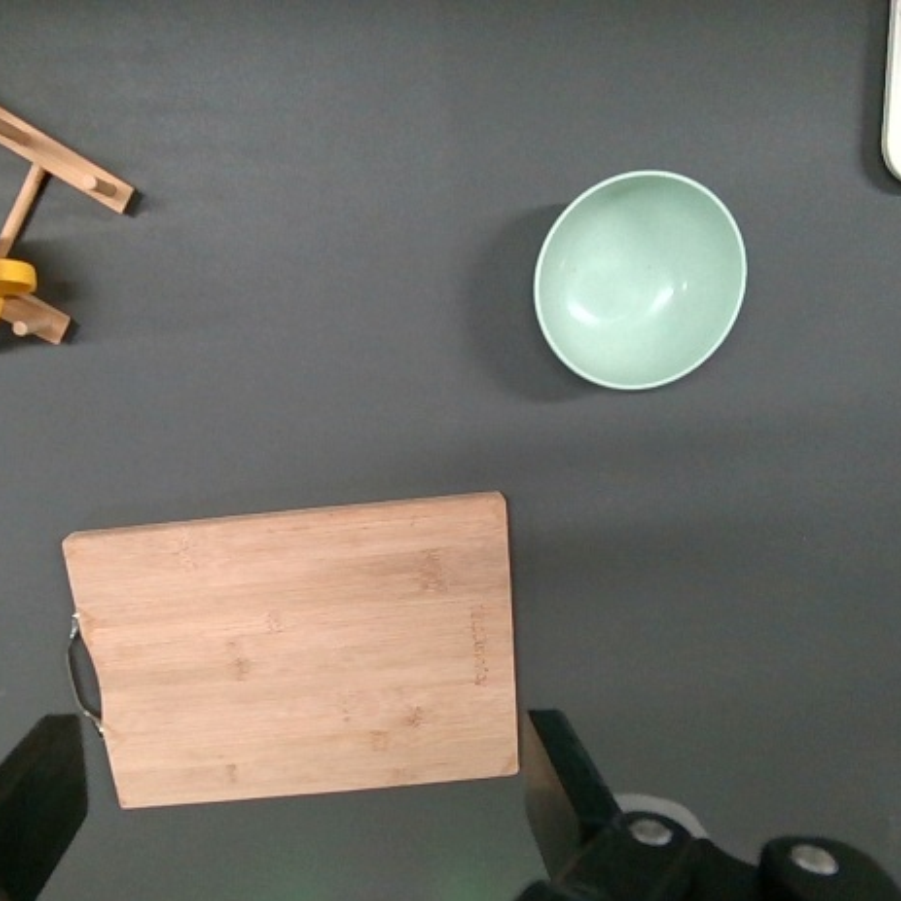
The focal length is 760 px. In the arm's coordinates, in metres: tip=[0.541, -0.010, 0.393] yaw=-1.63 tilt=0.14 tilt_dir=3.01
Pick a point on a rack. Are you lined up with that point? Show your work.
Rack: at (16, 146)
Spot straight below the gripper: (344, 435)
Gap right in the picture ≈ -0.199 m
Gap up in the picture ≈ 0.195 m
Picture right, in the arm's axes = (cos(yaw), sin(yaw)) = (cos(-1.63), sin(-1.63)) = (-0.059, -0.998)
Picture up, in the arm's axes = (-sin(yaw), cos(yaw)) = (0.998, -0.059)
Move = gap right × picture right + gap up × picture up = -0.199 × (-0.059, -0.998) + 0.195 × (0.998, -0.059) = (0.206, 0.187) m
Goal = tip + move = (0.541, -0.010) + (0.206, 0.187) = (0.747, 0.177) m
Distance to move = √(0.206² + 0.187²) = 0.278 m
Lined up (within 0.02 m)? 0.278 ≥ 0.02, so no
